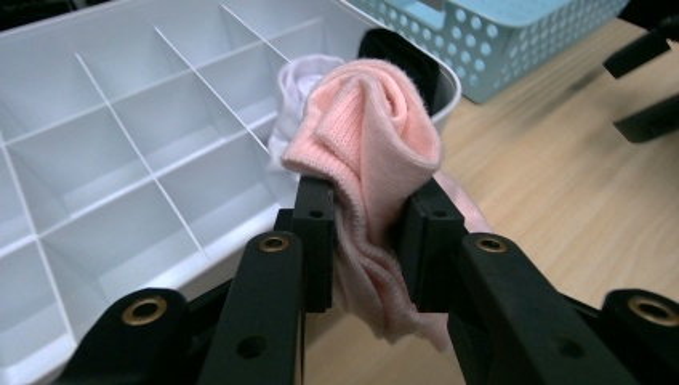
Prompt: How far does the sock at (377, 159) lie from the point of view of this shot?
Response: 8.8 centimeters.

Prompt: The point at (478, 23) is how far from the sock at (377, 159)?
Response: 24.3 centimeters.

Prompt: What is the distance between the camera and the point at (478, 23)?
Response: 27.1 centimeters.

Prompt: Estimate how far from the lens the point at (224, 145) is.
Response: 21.3 centimeters.

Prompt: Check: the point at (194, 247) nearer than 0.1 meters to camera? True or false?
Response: False.

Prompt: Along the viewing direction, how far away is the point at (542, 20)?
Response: 26.9 centimeters.

